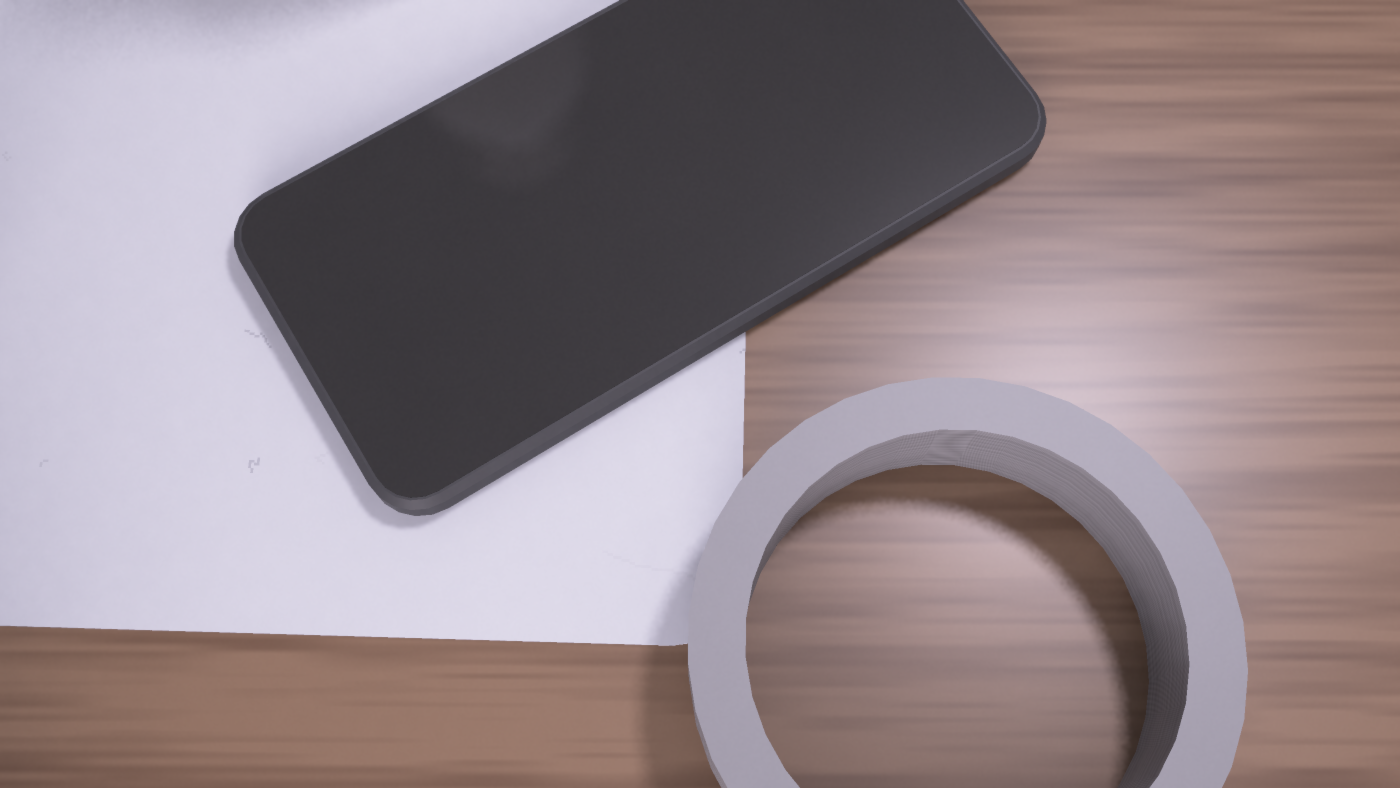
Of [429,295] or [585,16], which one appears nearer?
[429,295]

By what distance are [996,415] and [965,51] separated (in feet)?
0.280

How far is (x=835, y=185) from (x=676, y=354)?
4.8cm

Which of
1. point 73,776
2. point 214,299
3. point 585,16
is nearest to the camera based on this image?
point 73,776

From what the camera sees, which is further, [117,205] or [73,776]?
[117,205]

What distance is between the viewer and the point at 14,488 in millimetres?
287

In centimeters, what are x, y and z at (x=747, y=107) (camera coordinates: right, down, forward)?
(1.0, -5.9, 30.3)

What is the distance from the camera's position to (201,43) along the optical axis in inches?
12.48

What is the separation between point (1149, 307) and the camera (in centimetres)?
29.9

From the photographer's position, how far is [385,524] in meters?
0.285

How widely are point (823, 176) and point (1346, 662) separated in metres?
0.136

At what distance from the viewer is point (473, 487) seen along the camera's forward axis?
28.2cm

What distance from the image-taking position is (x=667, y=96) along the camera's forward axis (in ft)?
0.996

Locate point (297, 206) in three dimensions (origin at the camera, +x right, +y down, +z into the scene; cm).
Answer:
(-8.1, -3.8, 29.6)

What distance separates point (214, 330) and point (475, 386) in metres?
0.057

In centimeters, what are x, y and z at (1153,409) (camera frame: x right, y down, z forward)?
(9.0, 0.3, 29.2)

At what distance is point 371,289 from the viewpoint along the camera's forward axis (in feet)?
0.954

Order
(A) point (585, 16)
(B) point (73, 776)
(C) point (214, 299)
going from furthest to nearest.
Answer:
(A) point (585, 16) > (C) point (214, 299) > (B) point (73, 776)

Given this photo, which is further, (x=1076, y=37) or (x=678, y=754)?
(x=1076, y=37)

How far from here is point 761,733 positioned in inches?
9.80

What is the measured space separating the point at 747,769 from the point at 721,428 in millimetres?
71

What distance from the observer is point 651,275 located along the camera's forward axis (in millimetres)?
292

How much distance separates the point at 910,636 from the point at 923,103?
0.355 feet
